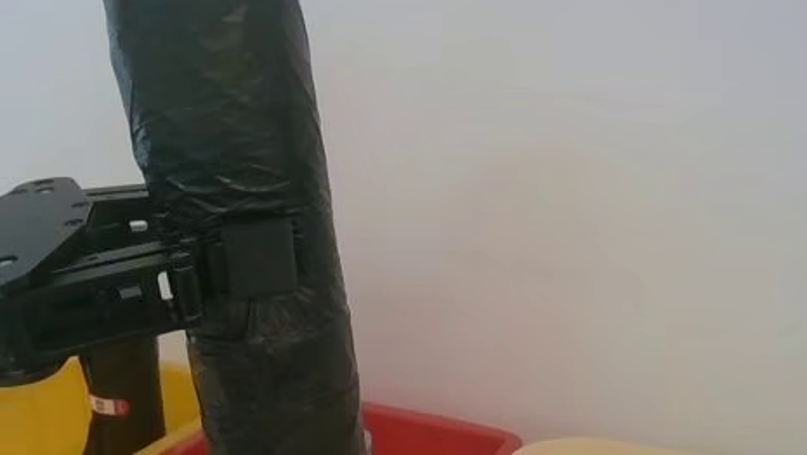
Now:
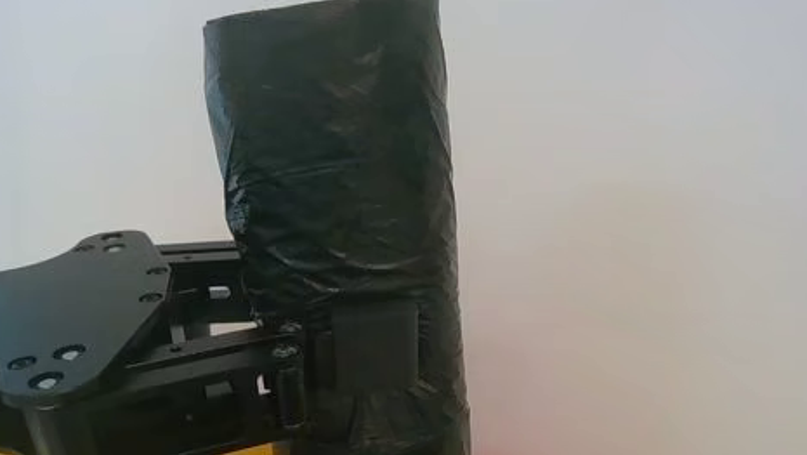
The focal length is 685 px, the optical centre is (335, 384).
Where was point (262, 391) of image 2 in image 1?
[167, 294]
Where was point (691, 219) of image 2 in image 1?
[582, 166]
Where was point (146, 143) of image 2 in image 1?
[85, 115]
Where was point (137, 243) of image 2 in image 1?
[66, 187]
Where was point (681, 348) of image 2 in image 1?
[579, 284]
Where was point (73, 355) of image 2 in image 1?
[8, 263]
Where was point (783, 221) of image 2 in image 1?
[658, 164]
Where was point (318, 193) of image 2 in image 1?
[203, 129]
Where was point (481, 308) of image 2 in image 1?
[404, 258]
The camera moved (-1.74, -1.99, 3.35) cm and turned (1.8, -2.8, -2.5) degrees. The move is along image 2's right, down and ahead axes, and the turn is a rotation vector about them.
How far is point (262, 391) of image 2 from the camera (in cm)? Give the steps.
In image 1: (167, 294)
Lens distortion: small
With the camera's turn undone = (167, 294) rotated by (-1.8, 2.8, 2.5) degrees = (206, 310)
Disparity in y = 310 − 391 = -81 px
Pixels from centre = 310 − 384 = -74 px
Depth = (focal length × move down − pixels from centre × move ahead) / disparity = (685 × (-1.99) − (-74) × 3.35) / (-81) = (-1363.15 − (-247.9)) / (-81) = -1115.25 / (-81) = 13.8 cm
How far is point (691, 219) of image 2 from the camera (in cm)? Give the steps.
In image 1: (582, 166)
Lens distortion: small
With the camera's turn undone = (582, 166) rotated by (-1.8, 2.8, 2.5) degrees = (627, 197)
Disparity in x = 627 − 691 = -64 px
Pixels from centre = 627 − 335 = 292 px
Depth = (focal length × move right − pixels from centre × move ahead) / disparity = (685 × (-1.74) − 292 × 3.35) / (-64) = (-1191.9 − 978.2) / (-64) = -2170.1 / (-64) = 33.9 cm
